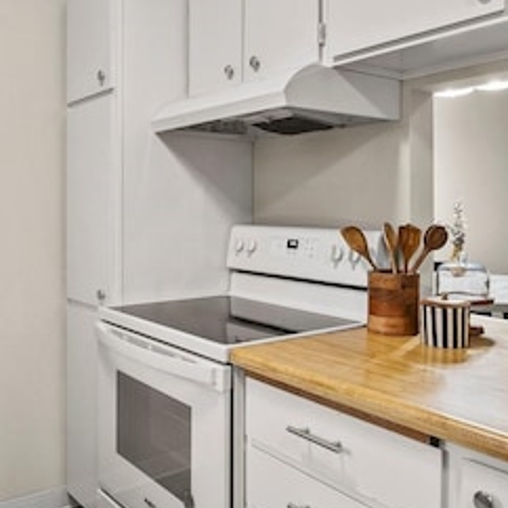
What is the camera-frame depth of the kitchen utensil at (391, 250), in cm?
176.5
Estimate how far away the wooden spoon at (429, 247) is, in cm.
174.2
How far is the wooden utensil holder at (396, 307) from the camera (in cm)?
172.3
